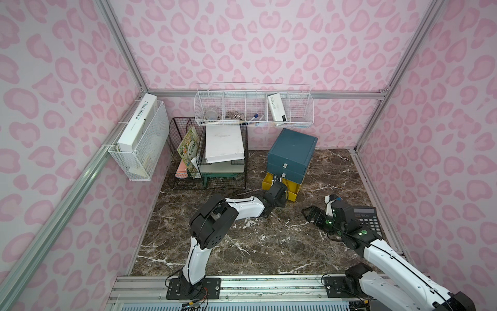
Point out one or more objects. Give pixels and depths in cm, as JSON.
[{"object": "teal drawer cabinet", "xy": [293, 150], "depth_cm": 91.5}, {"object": "black wire file rack", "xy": [205, 156], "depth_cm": 86.4}, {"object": "white paper stack", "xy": [226, 144], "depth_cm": 91.1}, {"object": "colorful picture book", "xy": [189, 150], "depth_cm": 101.0}, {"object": "black calculator", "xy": [368, 216], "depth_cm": 91.3}, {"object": "white small box", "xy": [278, 113], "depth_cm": 93.9}]
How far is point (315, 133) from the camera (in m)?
1.179
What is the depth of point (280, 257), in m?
0.825
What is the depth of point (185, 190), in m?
1.044
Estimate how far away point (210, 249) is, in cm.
53.3
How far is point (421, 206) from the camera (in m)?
0.813
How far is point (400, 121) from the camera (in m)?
0.921
